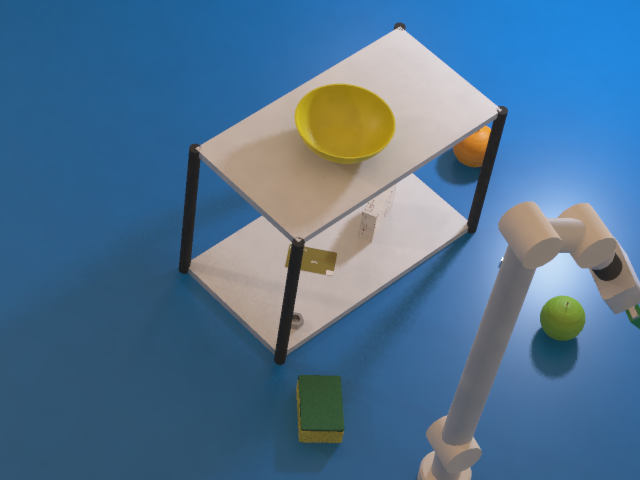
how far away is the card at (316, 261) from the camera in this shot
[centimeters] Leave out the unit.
352
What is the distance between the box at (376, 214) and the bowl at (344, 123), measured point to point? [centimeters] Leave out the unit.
25
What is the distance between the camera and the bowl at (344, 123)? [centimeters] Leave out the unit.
332
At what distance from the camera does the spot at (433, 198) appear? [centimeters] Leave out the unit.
364
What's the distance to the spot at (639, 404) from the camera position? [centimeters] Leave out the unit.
341
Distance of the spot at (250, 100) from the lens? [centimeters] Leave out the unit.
377
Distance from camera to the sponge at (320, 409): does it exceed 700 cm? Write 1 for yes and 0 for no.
0
